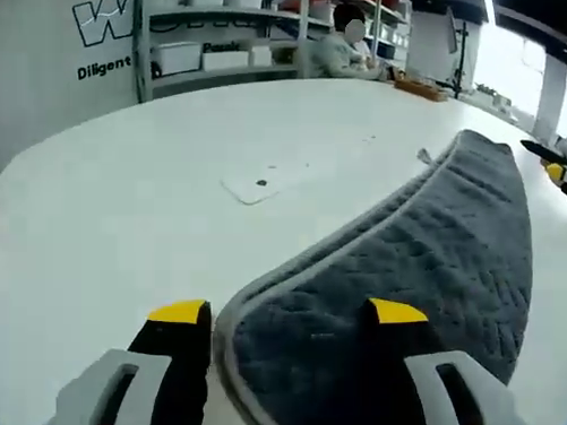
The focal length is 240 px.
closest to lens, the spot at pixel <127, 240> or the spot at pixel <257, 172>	the spot at pixel <127, 240>
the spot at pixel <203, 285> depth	14.4cm
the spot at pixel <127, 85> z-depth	164.4cm
